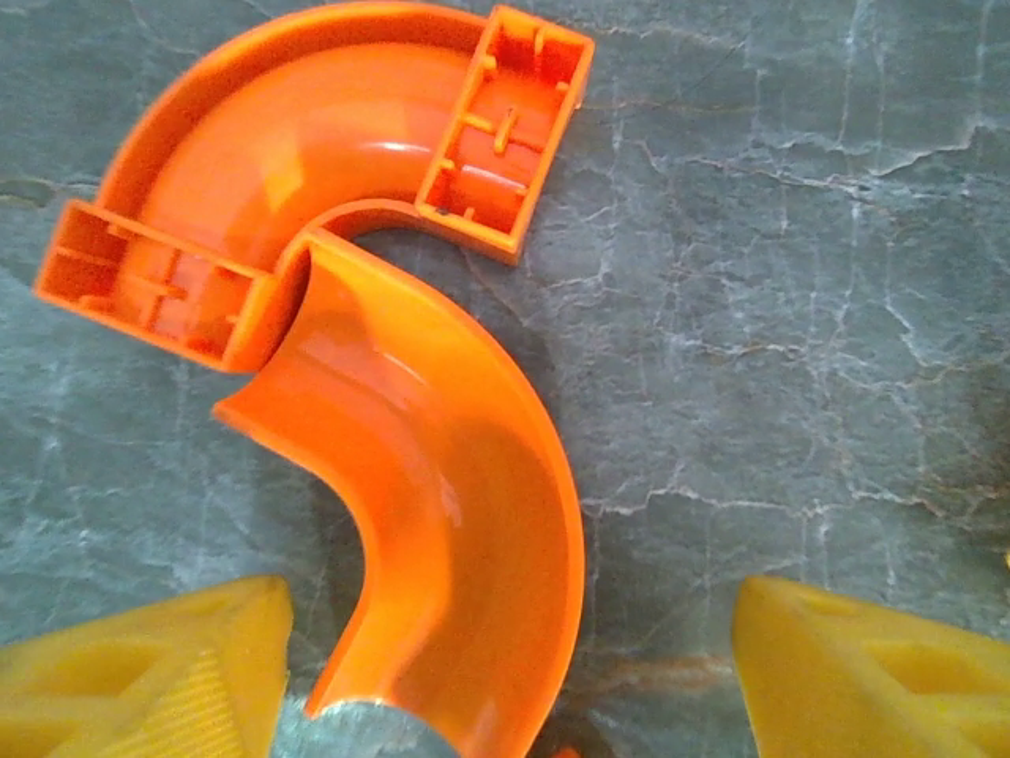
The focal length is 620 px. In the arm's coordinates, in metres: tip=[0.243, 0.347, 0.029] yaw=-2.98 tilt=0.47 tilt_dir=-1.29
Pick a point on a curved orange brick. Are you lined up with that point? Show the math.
Curved orange brick: pixel (418, 506)
Going straight down, the gripper lands at: (513, 606)
Gap right in the picture ≈ -0.015 m
Gap up in the picture ≈ 0.015 m
Picture right, in the arm's axes = (cos(yaw), sin(yaw)) = (cos(-2.98), sin(-2.98)) = (-0.987, -0.161)
Picture up, in the arm's axes = (-sin(yaw), cos(yaw)) = (0.161, -0.987)
Move = gap right × picture right + gap up × picture up = -0.015 × (-0.987, -0.161) + 0.015 × (0.161, -0.987) = (0.017, -0.012) m
Goal = tip + move = (0.243, 0.347) + (0.017, -0.012) = (0.260, 0.335) m
Length of the move = √(0.017² + (-0.012)²) = 0.021 m
Lined up (within 0.02 m)? 0.021 ≥ 0.02, so no
